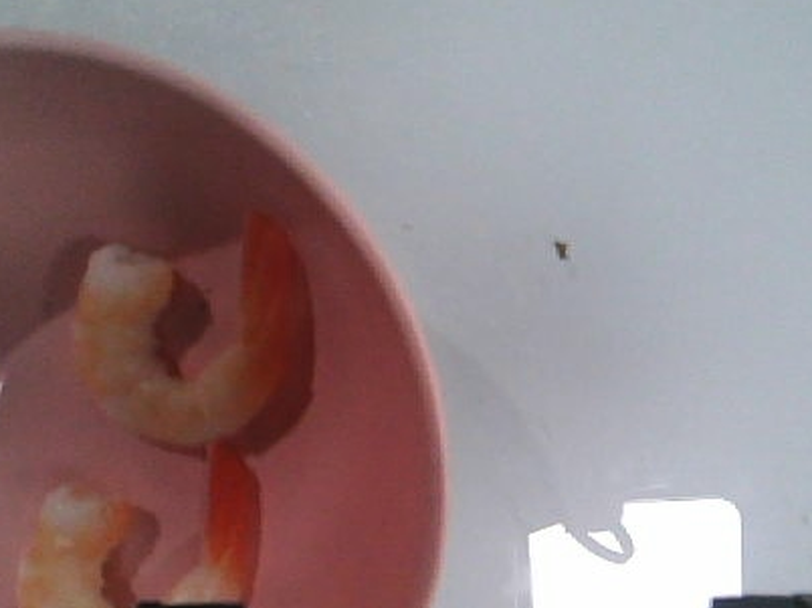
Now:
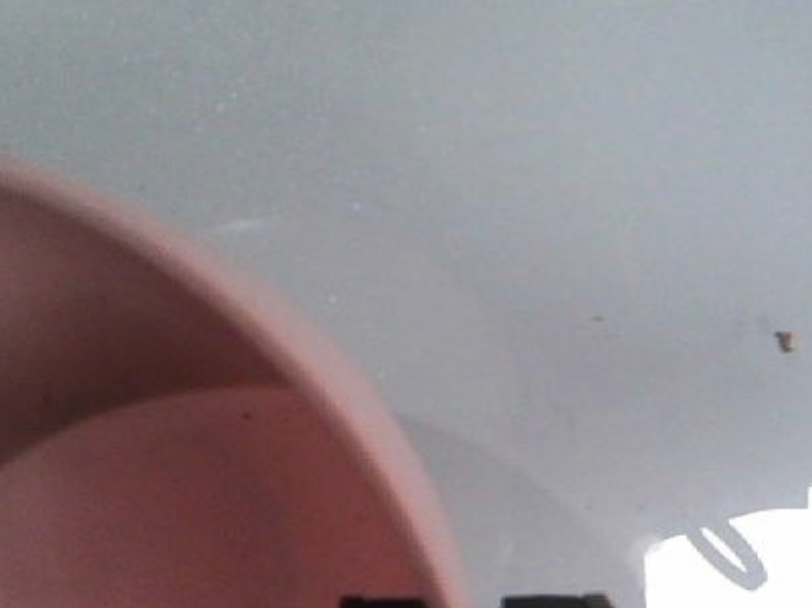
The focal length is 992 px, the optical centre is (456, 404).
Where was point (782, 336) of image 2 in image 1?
[560, 245]
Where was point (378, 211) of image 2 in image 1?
hidden
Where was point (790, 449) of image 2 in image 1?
[570, 348]
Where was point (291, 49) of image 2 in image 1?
out of view
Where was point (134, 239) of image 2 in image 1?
out of view
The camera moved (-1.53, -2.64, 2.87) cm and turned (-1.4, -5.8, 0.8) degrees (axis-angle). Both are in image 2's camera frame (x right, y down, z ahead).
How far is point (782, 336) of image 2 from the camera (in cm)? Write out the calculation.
In image 1: (560, 245)
Lens distortion: small
Without the rotation = (560, 245) rotated by (1.4, 5.8, -0.8) degrees = (661, 215)
Parallax in x = 661 - 782 = -121 px
Pixels from centre = 661 - 456 = 205 px
Depth = (focal length × move right - pixels from centre × move ahead) / parallax = (992 × (-1.53) - 205 × 2.87) / (-121) = (-1517.76 - 588.35) / (-121) = -2106.11 / (-121) = 17.4 cm
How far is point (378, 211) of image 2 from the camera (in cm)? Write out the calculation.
In image 1: hidden, so can't triangulate
Estimated depth ≈ 18.1 cm
